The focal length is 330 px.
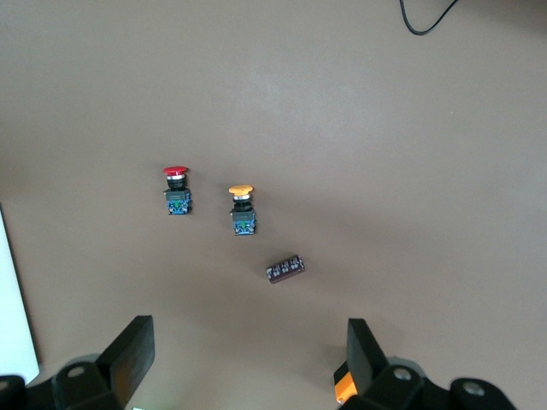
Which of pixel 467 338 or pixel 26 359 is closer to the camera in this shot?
pixel 467 338

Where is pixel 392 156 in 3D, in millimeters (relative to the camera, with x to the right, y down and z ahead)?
(189, -80, 534)

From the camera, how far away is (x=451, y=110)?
51.4cm

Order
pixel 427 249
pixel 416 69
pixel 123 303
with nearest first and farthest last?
pixel 416 69 < pixel 427 249 < pixel 123 303

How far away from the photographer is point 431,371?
599 mm

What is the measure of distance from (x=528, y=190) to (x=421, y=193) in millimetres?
168

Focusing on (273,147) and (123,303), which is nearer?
(273,147)

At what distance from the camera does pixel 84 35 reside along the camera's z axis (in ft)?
1.758

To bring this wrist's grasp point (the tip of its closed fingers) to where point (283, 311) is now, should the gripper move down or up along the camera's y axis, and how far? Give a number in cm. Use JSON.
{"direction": "down", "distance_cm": 13.1}

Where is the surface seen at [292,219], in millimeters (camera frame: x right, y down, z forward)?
(29, 23, 567)

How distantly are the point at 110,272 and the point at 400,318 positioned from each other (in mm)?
535

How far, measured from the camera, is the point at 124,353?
0.120 meters

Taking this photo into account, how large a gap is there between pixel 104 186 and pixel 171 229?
140mm

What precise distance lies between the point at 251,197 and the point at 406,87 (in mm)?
303

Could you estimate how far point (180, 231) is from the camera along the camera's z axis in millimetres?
587

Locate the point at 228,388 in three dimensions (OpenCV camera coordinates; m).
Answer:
(-0.091, 0.354, 0.639)

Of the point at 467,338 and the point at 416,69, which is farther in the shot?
the point at 467,338

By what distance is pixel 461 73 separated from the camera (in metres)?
0.503

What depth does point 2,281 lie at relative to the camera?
59.2cm

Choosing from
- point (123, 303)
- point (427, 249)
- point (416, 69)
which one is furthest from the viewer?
point (123, 303)

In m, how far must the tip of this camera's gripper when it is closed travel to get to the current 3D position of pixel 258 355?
0.509

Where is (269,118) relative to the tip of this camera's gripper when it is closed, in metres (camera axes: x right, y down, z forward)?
(0.001, -0.203, 0.375)

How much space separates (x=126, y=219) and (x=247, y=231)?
0.736ft

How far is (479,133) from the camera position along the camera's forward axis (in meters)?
0.518

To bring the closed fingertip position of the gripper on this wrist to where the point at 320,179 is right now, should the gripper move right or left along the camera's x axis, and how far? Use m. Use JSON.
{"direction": "right", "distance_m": 0.085}

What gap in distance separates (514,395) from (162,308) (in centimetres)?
66.2

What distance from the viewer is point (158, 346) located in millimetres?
634
